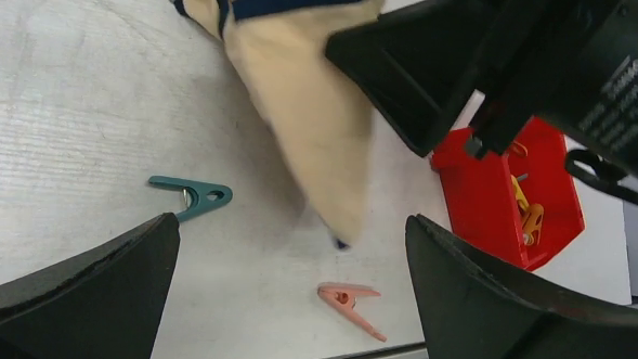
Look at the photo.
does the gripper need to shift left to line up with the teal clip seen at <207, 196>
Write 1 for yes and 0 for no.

1

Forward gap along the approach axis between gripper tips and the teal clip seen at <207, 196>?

9.7 cm

